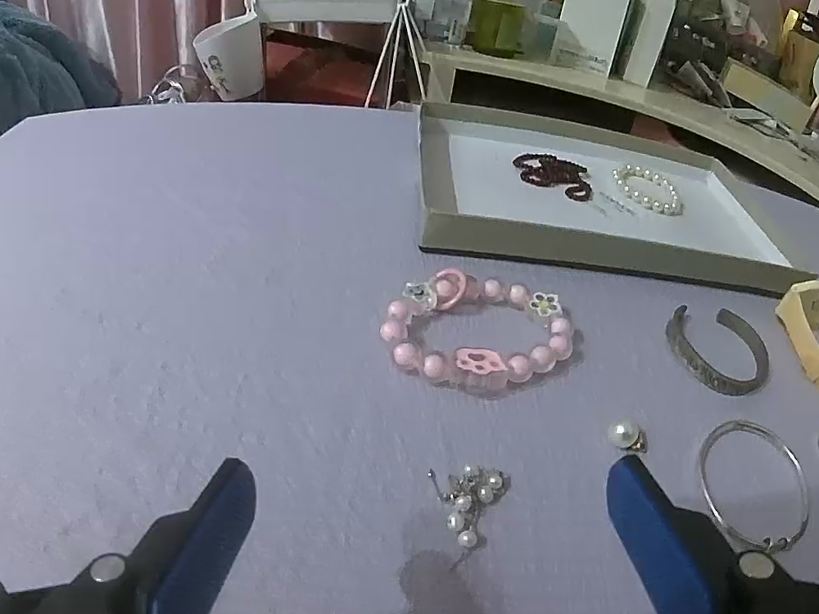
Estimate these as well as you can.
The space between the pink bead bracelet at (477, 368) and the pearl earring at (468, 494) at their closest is 3.8cm.
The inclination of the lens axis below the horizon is 41 degrees.
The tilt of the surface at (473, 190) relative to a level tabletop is 1 degree.
